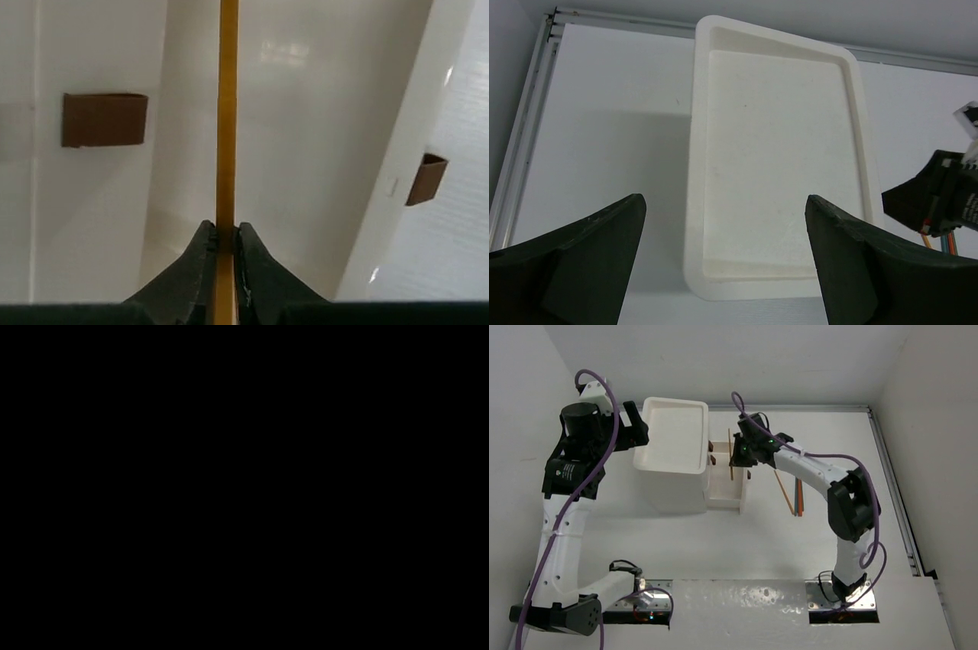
[request] how far ahead of the gripper tips is the open drawer at pixel 313,115 along its axis
(in mm) Number only.
[reply] 111
[request] Robot, how far are your fingertips from the orange stick at pixel 228,61? (in mm) Number only.
[reply] 58
[request] If I wanted my jaws lined up with the open drawer at pixel 313,115, how far would I slide sideways? (in mm) Number only. Positive means right.
[reply] 53
